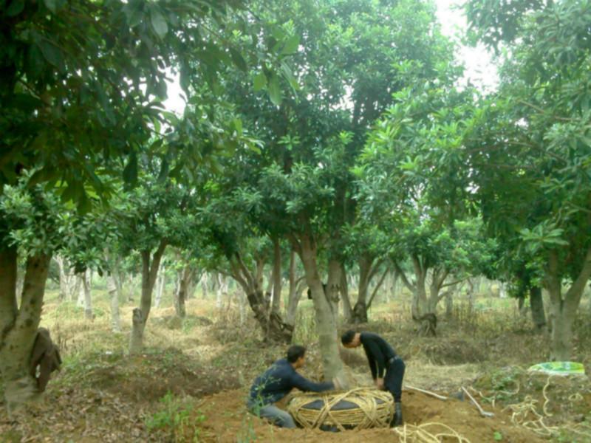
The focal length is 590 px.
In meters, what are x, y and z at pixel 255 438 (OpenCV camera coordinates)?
(-0.42, 2.28, 6.27)

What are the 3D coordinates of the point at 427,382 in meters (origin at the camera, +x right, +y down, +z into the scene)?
(2.80, 3.42, 12.64)

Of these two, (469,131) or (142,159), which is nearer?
(142,159)

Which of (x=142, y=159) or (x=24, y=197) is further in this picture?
(x=24, y=197)

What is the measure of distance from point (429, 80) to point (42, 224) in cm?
609

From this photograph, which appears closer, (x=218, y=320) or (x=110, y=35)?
(x=110, y=35)

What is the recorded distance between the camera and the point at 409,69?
9055mm

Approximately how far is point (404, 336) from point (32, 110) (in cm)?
1635

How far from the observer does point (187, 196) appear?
12.4 m

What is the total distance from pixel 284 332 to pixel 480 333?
8091 mm

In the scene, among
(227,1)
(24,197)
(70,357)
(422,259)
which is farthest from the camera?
(422,259)

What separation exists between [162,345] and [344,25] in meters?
10.6

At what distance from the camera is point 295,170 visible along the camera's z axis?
9.38 m

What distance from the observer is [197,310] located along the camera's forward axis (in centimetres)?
3131

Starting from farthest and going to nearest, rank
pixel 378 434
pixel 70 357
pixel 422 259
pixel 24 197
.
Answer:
1. pixel 422 259
2. pixel 70 357
3. pixel 24 197
4. pixel 378 434

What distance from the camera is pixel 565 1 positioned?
614 cm

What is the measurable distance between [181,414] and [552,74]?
6013 millimetres

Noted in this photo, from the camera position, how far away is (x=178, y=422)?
6.95m

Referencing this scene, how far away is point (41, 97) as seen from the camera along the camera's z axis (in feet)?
14.4

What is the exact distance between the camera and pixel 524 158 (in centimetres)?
783

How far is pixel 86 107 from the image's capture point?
4145 mm

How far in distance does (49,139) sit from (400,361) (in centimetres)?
568

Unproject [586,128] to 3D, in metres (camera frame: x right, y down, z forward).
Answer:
(2.79, -0.89, 5.69)
